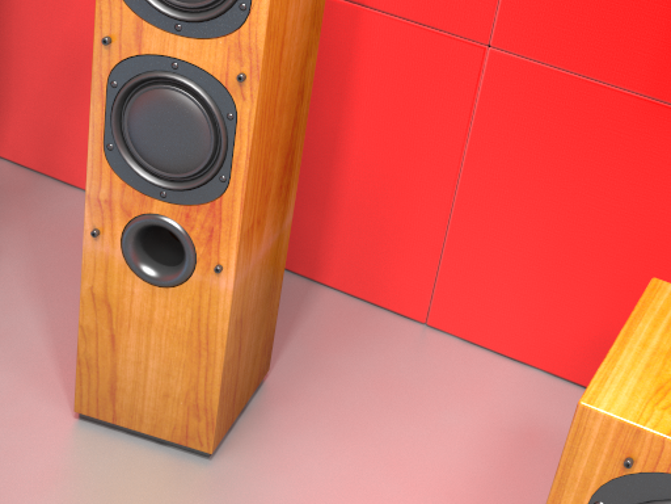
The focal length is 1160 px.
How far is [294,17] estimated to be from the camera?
1.40m

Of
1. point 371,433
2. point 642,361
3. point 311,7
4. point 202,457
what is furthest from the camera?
point 371,433

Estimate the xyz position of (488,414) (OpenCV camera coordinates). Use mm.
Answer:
(237, 251, 1785)

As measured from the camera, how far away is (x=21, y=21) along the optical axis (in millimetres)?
2151

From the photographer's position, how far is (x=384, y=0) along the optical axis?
5.93 feet

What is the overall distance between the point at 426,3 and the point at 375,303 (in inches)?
20.9

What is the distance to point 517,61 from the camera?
1.74 m

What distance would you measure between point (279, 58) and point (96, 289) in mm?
392

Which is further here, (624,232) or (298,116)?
(624,232)

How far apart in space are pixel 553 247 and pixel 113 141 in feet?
2.44

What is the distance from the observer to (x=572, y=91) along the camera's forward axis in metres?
1.72

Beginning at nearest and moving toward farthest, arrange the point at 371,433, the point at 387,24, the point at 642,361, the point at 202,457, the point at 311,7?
the point at 642,361 → the point at 311,7 → the point at 202,457 → the point at 371,433 → the point at 387,24

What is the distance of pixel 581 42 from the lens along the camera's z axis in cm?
169

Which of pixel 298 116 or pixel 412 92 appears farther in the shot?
pixel 412 92

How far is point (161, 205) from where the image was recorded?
1440mm

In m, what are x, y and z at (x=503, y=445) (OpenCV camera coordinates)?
(0.25, 0.29, 1.72)

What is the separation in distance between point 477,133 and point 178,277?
23.0 inches

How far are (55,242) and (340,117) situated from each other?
0.54 meters

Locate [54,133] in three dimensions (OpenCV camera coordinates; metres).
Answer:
(-0.52, -0.22, 2.21)

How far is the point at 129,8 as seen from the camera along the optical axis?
1.34 m

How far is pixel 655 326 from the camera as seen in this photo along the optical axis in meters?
1.37

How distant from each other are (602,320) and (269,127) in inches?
27.6
